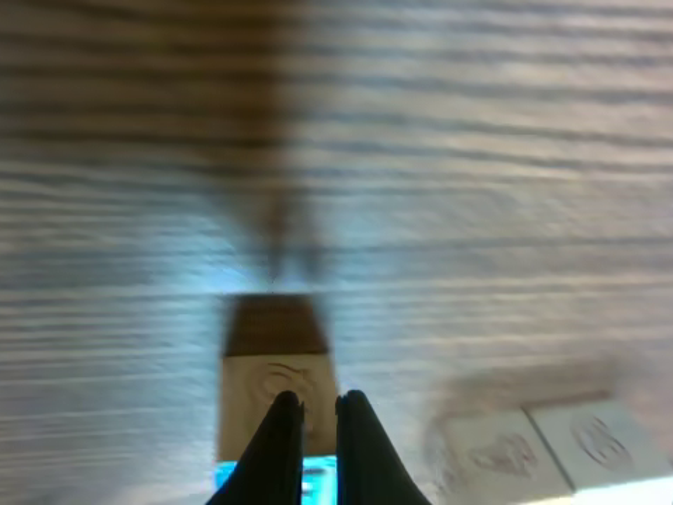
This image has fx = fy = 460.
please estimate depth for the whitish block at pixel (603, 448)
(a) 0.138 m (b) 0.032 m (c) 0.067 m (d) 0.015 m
a
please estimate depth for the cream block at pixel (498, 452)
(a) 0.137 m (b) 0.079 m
a
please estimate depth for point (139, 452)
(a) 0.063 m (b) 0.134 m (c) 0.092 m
b
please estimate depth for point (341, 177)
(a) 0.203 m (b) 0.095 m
b
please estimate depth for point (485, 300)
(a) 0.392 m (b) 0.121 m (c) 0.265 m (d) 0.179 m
b
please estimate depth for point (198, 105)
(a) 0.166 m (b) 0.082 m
b
